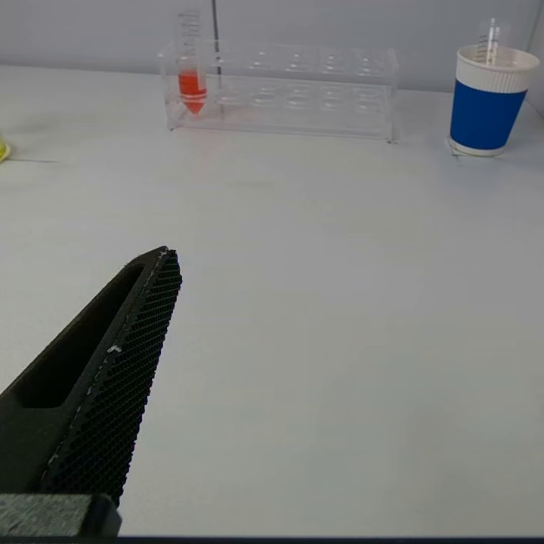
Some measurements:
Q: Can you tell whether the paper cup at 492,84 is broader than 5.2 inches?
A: No.
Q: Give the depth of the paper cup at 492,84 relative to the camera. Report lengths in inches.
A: Around 17.7 inches.
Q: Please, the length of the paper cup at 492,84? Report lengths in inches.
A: Around 4.2 inches.
